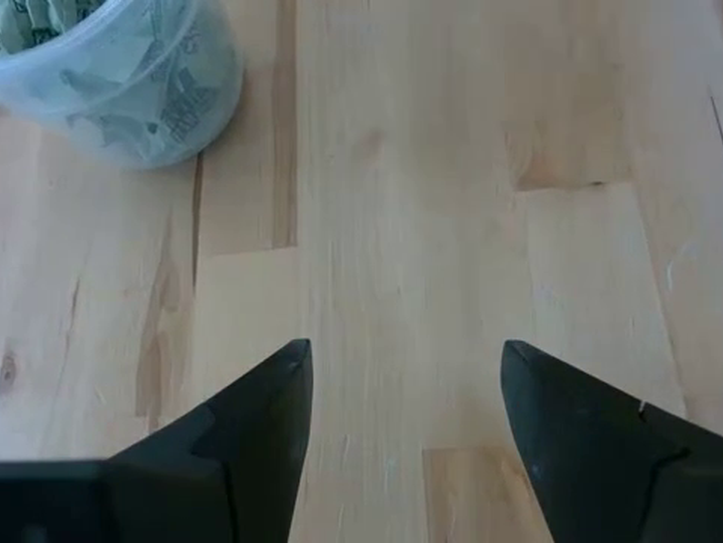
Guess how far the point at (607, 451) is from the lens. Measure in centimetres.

around 6.7 centimetres

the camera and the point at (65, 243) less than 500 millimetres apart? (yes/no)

yes

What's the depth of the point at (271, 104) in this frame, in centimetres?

around 22.3 centimetres

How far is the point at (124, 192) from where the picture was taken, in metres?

around 0.222 metres

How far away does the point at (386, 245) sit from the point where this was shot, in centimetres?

around 19.3 centimetres

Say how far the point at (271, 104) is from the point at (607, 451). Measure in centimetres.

around 20.0 centimetres

